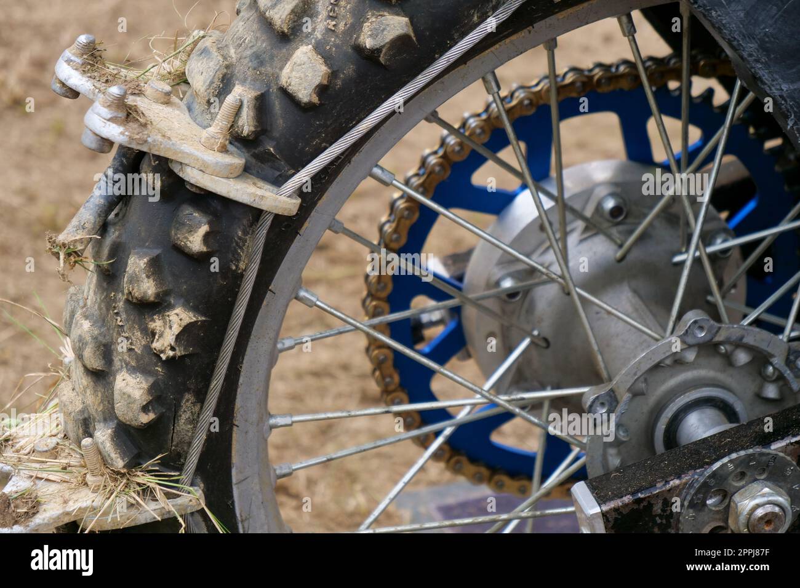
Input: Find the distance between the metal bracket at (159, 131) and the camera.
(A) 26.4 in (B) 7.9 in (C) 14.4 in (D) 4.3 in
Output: (A)
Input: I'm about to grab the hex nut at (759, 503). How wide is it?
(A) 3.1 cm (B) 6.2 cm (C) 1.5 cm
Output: (A)
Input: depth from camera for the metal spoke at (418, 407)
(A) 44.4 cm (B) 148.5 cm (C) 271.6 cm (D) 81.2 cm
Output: (D)
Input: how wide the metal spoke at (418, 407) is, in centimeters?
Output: 0.4 cm
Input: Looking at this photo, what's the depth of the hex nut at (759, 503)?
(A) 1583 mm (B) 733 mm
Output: (B)
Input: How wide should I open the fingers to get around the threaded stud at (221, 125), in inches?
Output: 0.3 in
